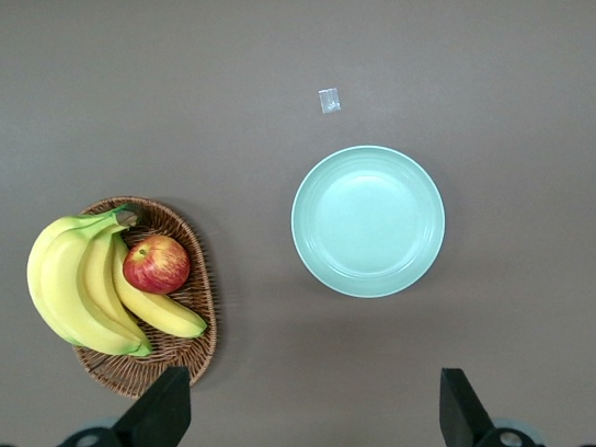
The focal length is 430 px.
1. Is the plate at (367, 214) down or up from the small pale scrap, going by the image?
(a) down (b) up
(a) down
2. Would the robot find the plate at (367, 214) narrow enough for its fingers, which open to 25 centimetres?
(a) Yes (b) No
(a) Yes
